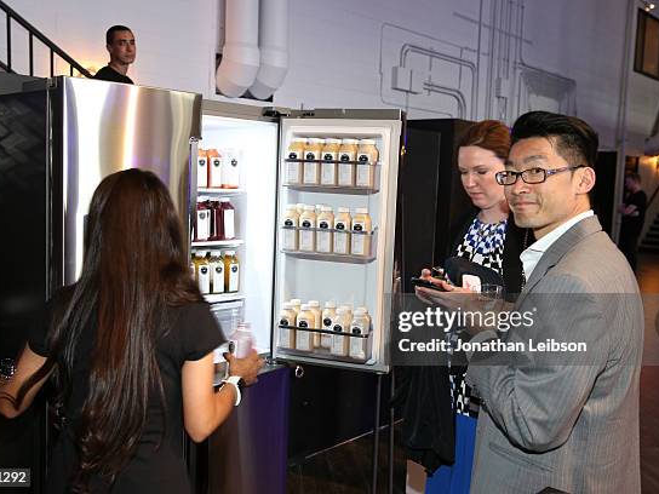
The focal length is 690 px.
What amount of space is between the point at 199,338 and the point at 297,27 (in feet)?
16.9

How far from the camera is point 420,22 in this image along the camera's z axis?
24.8ft

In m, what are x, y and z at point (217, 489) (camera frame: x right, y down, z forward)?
(-0.45, 0.98, 2.75)

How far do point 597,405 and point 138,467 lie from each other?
38.2 inches

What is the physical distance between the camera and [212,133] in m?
3.18

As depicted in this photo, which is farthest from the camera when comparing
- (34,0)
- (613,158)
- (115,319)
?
(613,158)

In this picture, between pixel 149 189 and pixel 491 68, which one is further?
pixel 491 68

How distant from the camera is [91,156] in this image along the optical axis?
2.15 m

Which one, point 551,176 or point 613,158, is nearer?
point 551,176

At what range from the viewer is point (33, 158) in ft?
7.24

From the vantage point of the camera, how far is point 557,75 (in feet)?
34.4

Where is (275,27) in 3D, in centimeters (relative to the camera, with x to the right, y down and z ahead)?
(-42, -172, 536)

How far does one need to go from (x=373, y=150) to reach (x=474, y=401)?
1.13 meters

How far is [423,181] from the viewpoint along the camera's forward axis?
3977mm

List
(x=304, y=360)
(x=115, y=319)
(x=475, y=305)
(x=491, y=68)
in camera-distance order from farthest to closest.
(x=491, y=68) → (x=304, y=360) → (x=475, y=305) → (x=115, y=319)

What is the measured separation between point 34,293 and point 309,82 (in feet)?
14.8

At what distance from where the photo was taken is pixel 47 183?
2162 millimetres

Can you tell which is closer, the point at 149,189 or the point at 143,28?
the point at 149,189

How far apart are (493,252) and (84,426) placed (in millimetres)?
1561

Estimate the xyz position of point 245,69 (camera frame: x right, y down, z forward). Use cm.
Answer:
(-65, -138, 533)

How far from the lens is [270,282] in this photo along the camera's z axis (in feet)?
10.1

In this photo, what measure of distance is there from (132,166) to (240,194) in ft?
3.14

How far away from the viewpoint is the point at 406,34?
738 centimetres
